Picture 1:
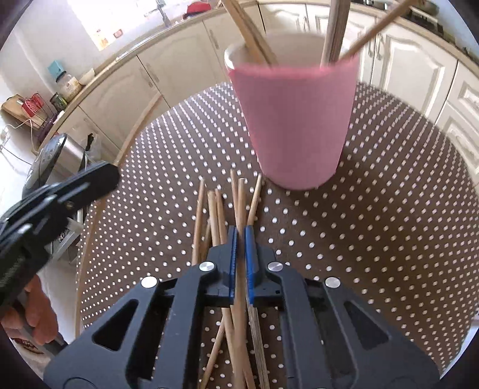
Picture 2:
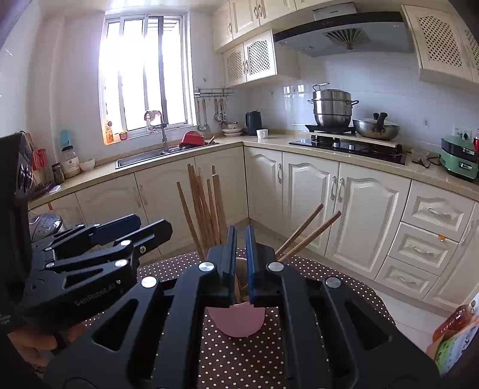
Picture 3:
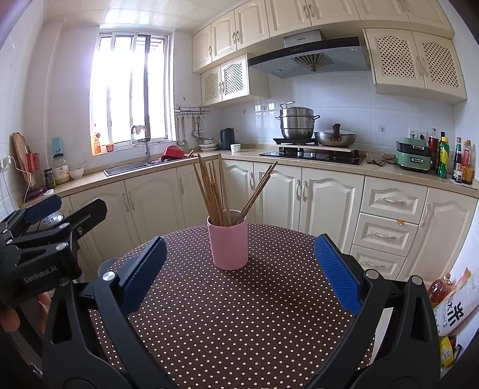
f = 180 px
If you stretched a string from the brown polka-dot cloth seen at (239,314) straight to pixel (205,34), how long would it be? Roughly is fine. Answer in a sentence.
The vector from the brown polka-dot cloth seen at (239,314) to pixel (205,34) has a length of 2.20 m.

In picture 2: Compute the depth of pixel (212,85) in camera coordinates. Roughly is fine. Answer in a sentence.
The distance between the lens and pixel (212,85) is 1.65 m.

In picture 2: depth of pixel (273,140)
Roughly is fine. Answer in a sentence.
In camera coordinates, pixel (273,140) has a depth of 1.28 m.

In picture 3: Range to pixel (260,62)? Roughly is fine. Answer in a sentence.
The camera's distance to pixel (260,62) comes out to 1.07 m.

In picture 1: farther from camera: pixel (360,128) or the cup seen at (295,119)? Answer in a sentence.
Ranking pixel (360,128) and the cup seen at (295,119) by depth, the farther comes out as pixel (360,128).

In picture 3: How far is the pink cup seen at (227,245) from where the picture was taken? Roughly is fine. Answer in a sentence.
The depth of the pink cup seen at (227,245) is 0.31 m.

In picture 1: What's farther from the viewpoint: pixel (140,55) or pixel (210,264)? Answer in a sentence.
Out of pixel (140,55) and pixel (210,264), the one further from the camera is pixel (140,55).

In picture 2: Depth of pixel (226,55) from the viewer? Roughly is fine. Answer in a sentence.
Pixel (226,55) lies at roughly 1.51 m from the camera.

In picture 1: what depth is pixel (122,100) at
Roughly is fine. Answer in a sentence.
The distance from the camera to pixel (122,100) is 0.74 m.

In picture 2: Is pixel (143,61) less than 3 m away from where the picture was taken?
Yes.

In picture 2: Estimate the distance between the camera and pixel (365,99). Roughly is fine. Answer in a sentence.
The camera depth at pixel (365,99) is 0.95 m.

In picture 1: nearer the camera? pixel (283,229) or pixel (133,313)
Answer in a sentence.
Comparing pixel (283,229) with pixel (133,313), the nearer to the camera is pixel (133,313).

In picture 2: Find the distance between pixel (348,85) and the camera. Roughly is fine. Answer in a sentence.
The camera depth at pixel (348,85) is 1.01 m.

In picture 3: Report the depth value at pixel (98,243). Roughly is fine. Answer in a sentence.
The distance from the camera to pixel (98,243) is 0.90 m.

